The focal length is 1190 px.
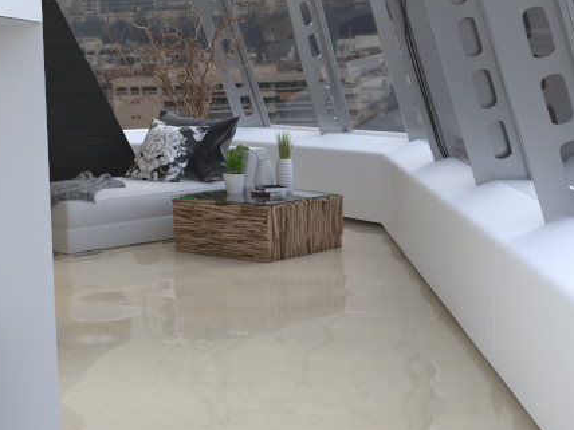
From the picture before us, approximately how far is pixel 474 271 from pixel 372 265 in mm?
2484

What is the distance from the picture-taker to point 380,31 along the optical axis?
9785 mm

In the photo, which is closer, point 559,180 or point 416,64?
point 559,180

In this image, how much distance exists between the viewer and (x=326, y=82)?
11.2m

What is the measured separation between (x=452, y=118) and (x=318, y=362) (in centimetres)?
302

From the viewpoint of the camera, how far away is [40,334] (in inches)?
59.6

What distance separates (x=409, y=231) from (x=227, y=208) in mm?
1340

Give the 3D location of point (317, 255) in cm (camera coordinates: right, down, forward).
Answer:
(21, 30, 880)

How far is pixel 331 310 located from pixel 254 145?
15.9 ft

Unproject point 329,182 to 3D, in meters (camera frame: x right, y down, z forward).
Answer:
(0.36, -0.28, 10.58)

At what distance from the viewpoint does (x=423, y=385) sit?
536 cm

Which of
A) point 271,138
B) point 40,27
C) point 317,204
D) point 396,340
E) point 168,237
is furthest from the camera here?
point 271,138

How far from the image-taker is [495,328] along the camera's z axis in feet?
17.7

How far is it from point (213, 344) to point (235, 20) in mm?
6474

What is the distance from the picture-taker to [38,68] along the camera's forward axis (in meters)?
1.47

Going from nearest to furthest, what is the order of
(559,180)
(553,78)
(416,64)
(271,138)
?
(559,180) < (553,78) < (416,64) < (271,138)

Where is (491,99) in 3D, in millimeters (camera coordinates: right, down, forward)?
(1130, -642, 6891)

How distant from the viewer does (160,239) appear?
30.8ft

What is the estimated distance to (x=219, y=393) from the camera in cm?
523

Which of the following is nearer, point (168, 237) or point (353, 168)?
point (168, 237)

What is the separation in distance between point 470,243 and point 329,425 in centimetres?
156

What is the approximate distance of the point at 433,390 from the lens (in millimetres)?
5278

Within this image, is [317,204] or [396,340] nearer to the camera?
[396,340]
